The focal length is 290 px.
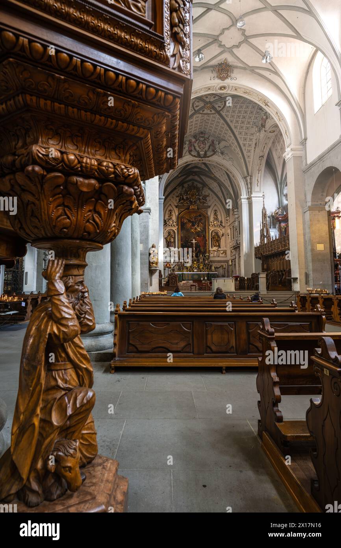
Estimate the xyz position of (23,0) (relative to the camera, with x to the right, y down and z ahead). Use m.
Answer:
(-0.37, -0.69, 0.72)

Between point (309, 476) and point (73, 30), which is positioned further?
point (309, 476)

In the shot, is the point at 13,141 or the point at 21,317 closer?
the point at 13,141

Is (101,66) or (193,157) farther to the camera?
(193,157)

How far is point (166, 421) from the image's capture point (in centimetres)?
235

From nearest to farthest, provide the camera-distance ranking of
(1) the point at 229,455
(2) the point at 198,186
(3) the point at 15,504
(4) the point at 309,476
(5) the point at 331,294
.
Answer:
(3) the point at 15,504, (4) the point at 309,476, (1) the point at 229,455, (5) the point at 331,294, (2) the point at 198,186

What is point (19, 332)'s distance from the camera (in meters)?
7.11

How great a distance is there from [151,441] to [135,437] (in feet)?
0.42

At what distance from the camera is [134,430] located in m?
2.19

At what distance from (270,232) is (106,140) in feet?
68.4

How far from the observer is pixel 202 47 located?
12.6m

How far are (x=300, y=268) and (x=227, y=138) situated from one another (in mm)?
11276

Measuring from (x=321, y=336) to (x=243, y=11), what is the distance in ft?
46.0

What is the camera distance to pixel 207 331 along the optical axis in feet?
13.5

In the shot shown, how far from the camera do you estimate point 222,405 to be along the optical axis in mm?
2713

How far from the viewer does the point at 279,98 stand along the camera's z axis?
13664mm

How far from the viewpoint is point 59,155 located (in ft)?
3.01

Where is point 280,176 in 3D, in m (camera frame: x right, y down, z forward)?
(7.73, -6.84, 20.09)

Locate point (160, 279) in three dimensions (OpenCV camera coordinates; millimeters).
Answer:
(-685, 378, 20266)

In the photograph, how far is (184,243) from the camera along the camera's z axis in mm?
28688

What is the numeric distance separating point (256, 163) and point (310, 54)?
773 cm

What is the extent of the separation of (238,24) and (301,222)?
8483 millimetres

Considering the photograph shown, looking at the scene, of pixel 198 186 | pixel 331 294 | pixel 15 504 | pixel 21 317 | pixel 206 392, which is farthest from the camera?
pixel 198 186
